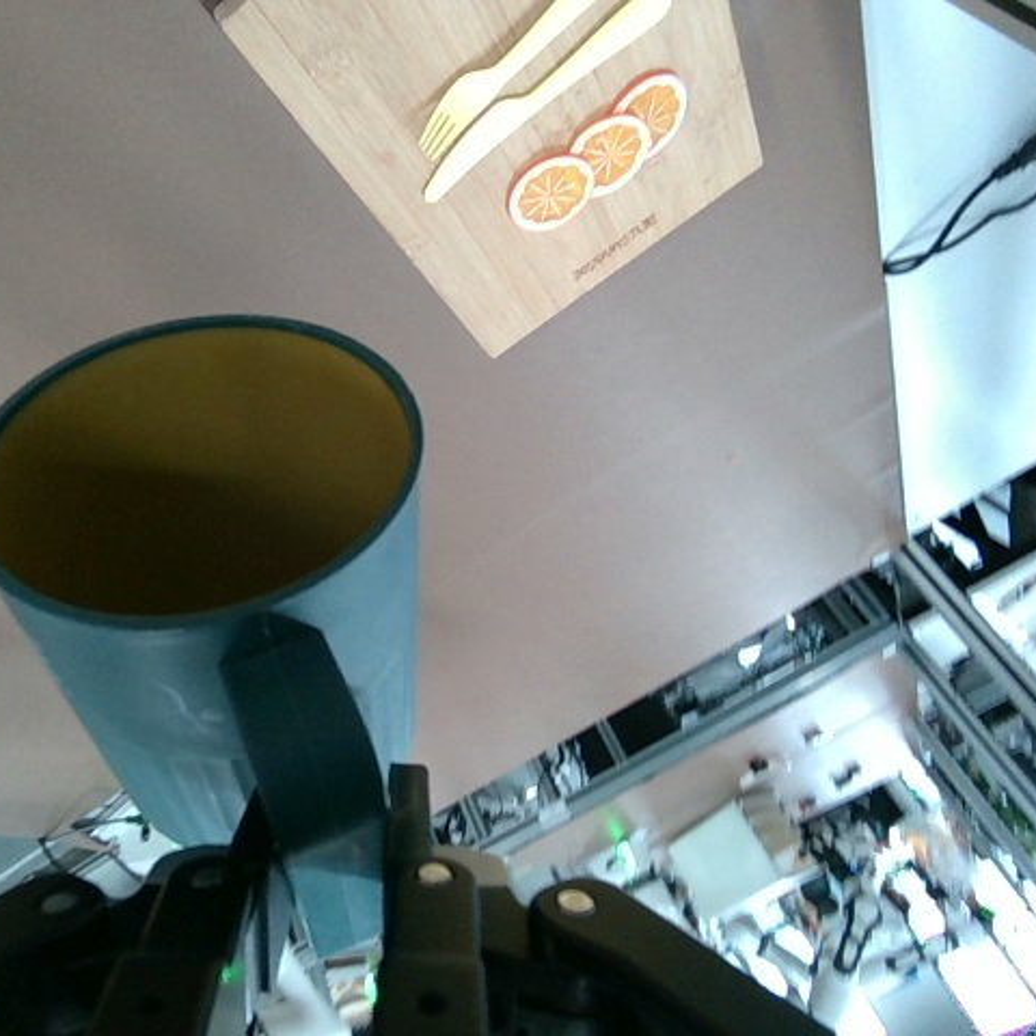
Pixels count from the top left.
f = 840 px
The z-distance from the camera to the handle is 0.121 metres.
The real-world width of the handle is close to 0.018 metres.
